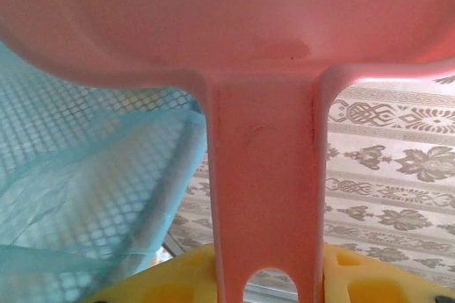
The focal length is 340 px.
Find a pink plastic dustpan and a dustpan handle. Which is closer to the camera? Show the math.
Pink plastic dustpan: at (249, 17), depth ≈ 10.8 cm
Dustpan handle: at (267, 134), depth ≈ 7.5 cm
Depths: 7.5 < 10.8
Answer: dustpan handle
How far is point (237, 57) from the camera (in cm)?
10.7
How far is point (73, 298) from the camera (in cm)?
8.2
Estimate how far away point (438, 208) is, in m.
0.431
